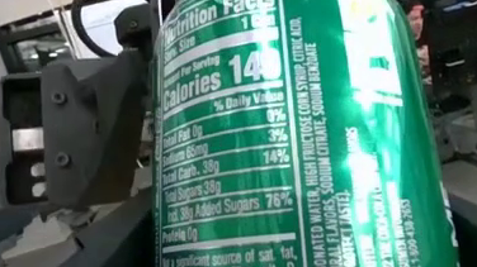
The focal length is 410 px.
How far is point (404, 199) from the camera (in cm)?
7.4
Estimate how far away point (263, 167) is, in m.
0.073
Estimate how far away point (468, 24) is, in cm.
209.2
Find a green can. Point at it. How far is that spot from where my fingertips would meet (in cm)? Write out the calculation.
Where the fingertips would meet: at (307, 200), depth ≈ 10.9 cm
Green can: at (297, 144), depth ≈ 7.4 cm
Forward = object depth - fingertip depth = 7.4 - 10.9 = -3.5 cm
Right of the fingertips ≈ -0.5 cm
Down from the fingertips ≈ -1.6 cm
Total distance = √(forward² + right² + down²) = √((-3.5)² + (-0.5)² + (-1.6)²) = 3.9 cm
